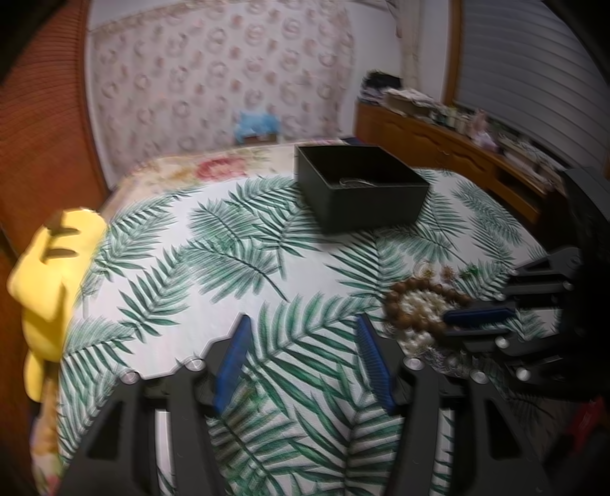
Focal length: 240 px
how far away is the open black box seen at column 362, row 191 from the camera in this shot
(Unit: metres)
0.209
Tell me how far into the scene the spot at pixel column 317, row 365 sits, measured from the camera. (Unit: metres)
0.146
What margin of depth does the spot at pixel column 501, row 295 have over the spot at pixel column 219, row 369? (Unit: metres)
0.048
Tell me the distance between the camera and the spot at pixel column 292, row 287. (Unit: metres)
0.193
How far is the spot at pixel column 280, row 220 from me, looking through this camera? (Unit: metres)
0.258
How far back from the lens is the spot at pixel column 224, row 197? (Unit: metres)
0.291
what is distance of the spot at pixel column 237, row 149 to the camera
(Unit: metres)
1.205
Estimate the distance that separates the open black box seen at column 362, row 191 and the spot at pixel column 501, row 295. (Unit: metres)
0.152
